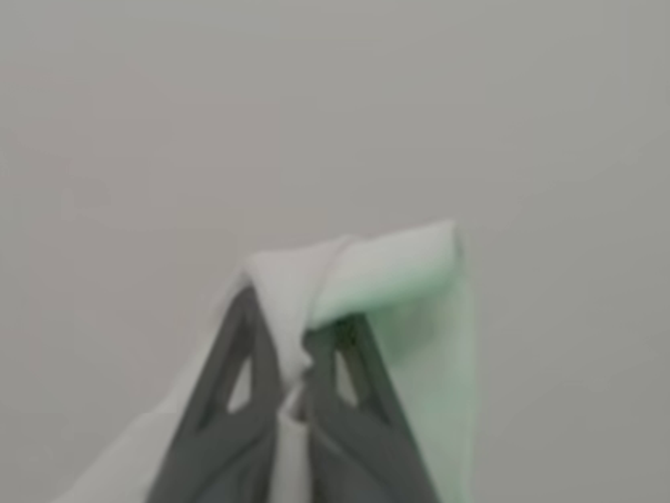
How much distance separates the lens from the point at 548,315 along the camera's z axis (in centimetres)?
40.1

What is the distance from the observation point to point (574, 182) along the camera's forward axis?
0.393m

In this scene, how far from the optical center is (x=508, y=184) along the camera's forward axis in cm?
39.6

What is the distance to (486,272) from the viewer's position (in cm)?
40.1

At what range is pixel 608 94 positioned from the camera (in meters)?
0.392
